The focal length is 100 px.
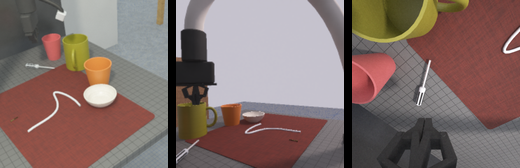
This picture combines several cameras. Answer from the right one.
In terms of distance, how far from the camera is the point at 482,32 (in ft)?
0.552

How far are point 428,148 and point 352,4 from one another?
0.159 meters

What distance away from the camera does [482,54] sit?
18.6 centimetres

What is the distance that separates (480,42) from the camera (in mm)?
176

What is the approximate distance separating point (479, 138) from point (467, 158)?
0.128 m

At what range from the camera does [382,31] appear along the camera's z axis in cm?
12.4

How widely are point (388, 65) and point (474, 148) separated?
38.3cm

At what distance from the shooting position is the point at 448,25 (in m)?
0.169

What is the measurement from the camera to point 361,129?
32.7 centimetres

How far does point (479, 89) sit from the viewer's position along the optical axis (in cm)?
22.4

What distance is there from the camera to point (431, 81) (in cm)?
22.5

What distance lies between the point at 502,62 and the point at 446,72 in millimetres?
117

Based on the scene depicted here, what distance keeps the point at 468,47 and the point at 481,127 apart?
9.40 inches

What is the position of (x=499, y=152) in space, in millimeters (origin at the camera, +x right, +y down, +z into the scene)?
(237, 254, 344)

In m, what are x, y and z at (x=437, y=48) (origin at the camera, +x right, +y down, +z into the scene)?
(0.003, -0.069, 0.188)

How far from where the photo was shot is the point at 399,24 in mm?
171

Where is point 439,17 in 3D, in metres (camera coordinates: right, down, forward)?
(0.005, -0.112, 0.165)
